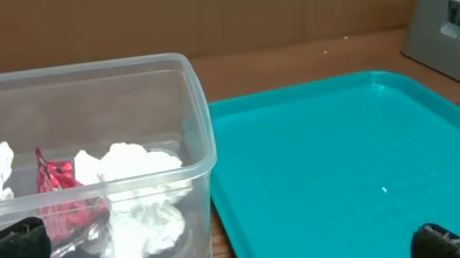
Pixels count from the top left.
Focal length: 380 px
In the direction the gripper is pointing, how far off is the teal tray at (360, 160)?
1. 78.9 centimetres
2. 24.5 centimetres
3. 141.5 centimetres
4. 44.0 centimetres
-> 2. 24.5 centimetres
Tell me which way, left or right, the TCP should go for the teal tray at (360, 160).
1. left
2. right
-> 2. right
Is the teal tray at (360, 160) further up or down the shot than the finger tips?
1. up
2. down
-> 1. up
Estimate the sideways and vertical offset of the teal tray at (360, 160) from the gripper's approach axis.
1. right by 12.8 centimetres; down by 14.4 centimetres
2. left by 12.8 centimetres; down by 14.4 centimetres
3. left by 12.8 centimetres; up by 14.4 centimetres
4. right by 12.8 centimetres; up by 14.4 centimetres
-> 1. right by 12.8 centimetres; down by 14.4 centimetres
